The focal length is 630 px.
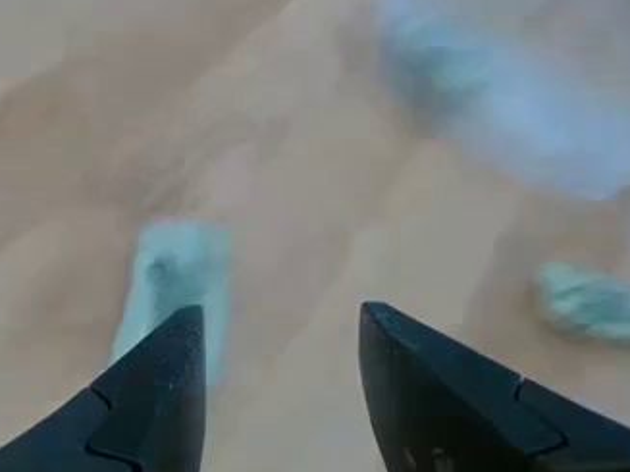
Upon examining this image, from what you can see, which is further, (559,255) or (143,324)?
(559,255)

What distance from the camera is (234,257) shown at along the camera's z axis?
0.724ft

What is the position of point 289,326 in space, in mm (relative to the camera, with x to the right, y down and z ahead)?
(-9, 31, 215)

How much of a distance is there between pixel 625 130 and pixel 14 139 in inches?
11.41

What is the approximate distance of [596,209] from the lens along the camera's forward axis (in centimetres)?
29.8

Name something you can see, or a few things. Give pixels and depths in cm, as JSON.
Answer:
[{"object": "packet", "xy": [174, 270], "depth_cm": 20.7}, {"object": "bin", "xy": [548, 54], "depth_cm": 34.8}]

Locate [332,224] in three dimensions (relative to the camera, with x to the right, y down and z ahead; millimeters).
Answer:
(6, -5, 243)

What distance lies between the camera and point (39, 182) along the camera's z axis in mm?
209

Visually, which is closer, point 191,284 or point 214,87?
point 191,284

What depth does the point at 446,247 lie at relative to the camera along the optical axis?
0.26 m

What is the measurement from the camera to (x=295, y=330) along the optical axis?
215 mm

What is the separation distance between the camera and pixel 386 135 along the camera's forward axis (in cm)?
27.8

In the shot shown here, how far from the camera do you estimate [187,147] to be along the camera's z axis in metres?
0.24

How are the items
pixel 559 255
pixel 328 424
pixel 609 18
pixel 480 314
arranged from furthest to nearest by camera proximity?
pixel 609 18 > pixel 559 255 > pixel 480 314 > pixel 328 424

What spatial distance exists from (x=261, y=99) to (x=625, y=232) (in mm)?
170

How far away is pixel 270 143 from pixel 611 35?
23.9 centimetres

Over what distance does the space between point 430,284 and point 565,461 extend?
185mm

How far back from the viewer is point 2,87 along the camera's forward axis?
223 millimetres
